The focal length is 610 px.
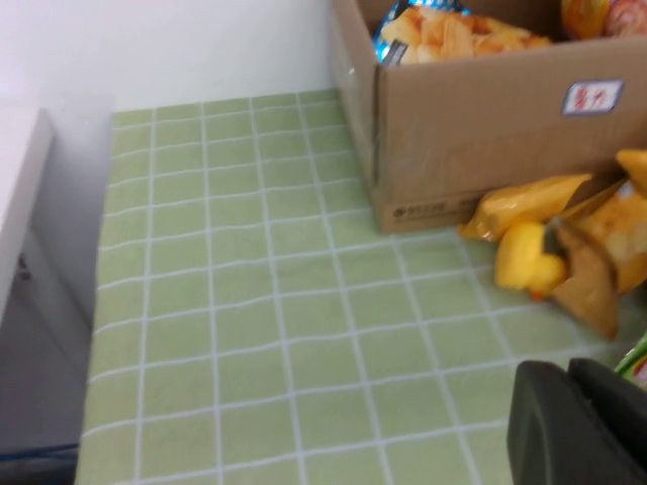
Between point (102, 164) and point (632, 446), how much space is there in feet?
2.143

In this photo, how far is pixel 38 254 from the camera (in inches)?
26.99

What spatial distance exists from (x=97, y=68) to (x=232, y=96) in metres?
0.130

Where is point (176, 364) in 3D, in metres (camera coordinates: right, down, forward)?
(-0.097, 0.077, 0.415)

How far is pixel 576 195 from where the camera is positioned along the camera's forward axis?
1.534 feet

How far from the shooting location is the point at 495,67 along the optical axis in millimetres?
377

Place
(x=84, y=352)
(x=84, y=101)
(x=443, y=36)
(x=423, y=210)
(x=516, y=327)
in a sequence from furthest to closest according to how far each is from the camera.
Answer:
(x=84, y=352) > (x=84, y=101) > (x=443, y=36) > (x=423, y=210) > (x=516, y=327)

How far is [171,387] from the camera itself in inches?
15.87

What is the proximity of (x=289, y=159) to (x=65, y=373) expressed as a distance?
56.3 centimetres

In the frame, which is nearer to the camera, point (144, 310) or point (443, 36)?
point (144, 310)

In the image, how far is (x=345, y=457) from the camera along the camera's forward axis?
14.30 inches

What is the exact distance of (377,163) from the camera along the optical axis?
1.454 feet

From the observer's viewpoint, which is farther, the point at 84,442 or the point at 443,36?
the point at 443,36

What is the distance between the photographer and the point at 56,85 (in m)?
0.597

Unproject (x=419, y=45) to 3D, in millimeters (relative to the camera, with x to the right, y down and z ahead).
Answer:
(83, -169, 508)

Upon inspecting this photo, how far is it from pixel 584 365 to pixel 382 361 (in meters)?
0.305

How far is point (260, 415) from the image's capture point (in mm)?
385

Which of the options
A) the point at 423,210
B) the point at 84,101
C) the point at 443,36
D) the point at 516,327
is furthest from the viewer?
the point at 84,101

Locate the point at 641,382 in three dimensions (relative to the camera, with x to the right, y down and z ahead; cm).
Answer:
(18.8, 7.7, 35.9)

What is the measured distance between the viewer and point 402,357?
409 mm

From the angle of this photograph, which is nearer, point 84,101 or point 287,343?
point 287,343

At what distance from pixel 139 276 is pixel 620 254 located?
0.352 m

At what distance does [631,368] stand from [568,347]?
0.044 meters
